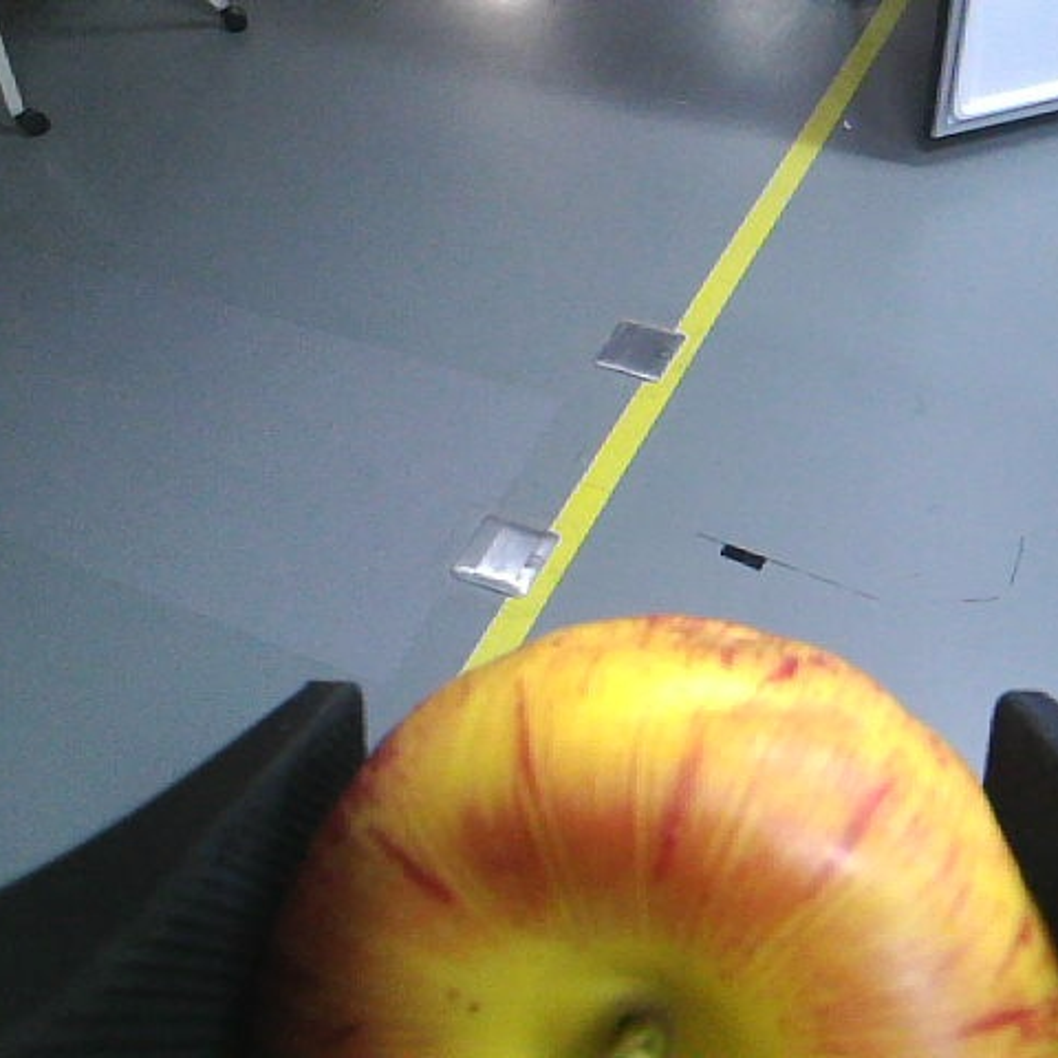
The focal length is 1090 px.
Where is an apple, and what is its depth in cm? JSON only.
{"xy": [653, 836], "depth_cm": 9.1}
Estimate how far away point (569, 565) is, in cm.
150.7
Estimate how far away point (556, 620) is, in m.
1.452
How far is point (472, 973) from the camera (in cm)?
9.3
